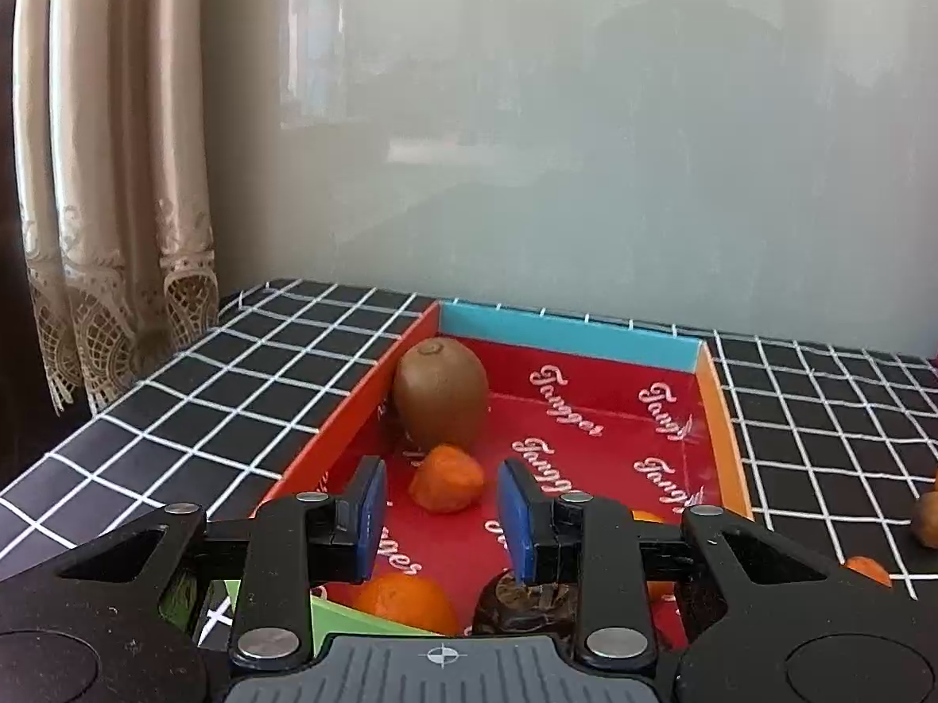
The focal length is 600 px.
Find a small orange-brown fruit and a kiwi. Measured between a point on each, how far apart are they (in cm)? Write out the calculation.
Small orange-brown fruit: pixel (445, 484), depth ≈ 26.4 cm
Kiwi: pixel (441, 380), depth ≈ 28.3 cm
Difference in the image plane ≈ 4.6 cm
Depth difference = 28.3 - 26.4 = 1.9 cm
Straight-line distance = √(difference in the image plane² + depth difference²) = √(4.6² + 1.9²) = 5.0 cm
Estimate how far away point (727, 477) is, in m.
0.221
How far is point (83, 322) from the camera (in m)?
0.507
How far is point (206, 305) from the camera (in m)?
0.586
